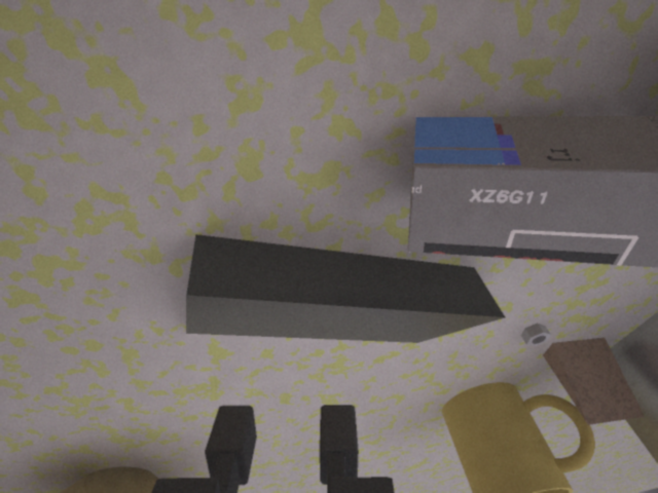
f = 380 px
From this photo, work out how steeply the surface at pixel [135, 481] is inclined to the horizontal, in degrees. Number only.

41

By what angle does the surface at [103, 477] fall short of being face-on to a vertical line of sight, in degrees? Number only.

40

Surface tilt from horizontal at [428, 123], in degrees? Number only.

90

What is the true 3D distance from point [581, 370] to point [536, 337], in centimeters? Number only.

5.7

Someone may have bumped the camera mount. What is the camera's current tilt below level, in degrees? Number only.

47

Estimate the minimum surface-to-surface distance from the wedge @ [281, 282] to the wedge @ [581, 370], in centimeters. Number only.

12.0

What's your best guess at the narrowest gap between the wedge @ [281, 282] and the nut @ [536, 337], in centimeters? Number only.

7.9

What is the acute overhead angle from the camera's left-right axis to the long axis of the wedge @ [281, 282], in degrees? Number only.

17

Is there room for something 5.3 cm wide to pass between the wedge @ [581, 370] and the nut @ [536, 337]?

Nope.

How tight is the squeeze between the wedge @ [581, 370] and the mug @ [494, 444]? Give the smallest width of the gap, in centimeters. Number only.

2.1

